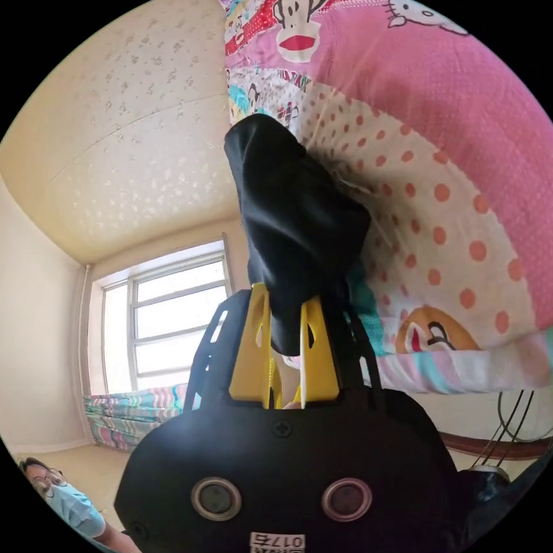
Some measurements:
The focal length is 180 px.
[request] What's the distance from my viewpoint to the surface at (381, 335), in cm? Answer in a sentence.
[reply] The camera sees the surface at (381, 335) at a depth of 10.9 cm.
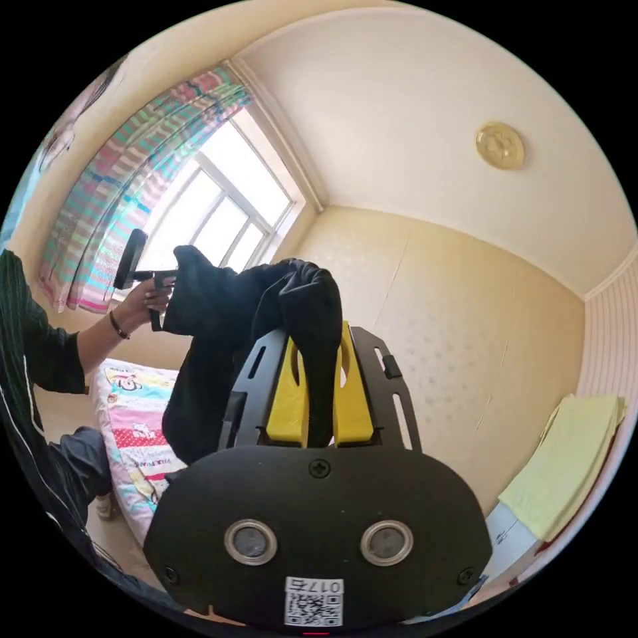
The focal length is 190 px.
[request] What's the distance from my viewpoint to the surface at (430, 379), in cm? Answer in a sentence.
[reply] The camera sees the surface at (430, 379) at a depth of 135.6 cm.
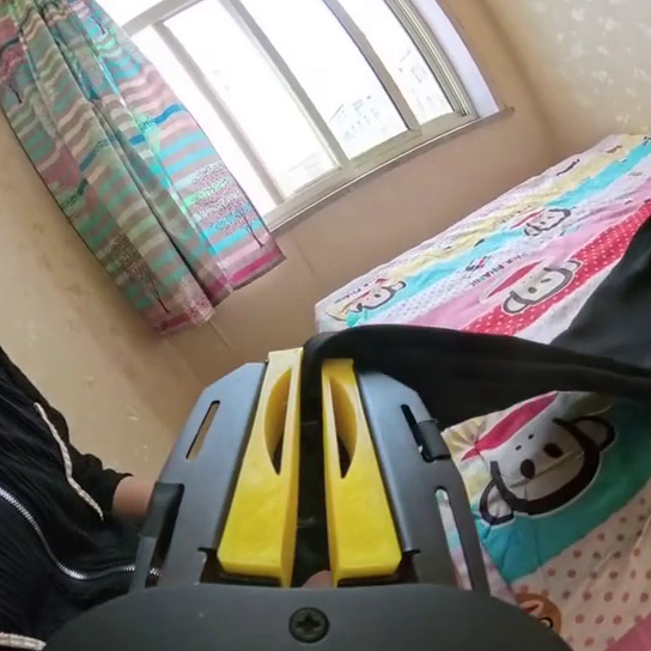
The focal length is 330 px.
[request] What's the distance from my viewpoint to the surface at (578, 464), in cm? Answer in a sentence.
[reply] The camera sees the surface at (578, 464) at a depth of 26.7 cm.
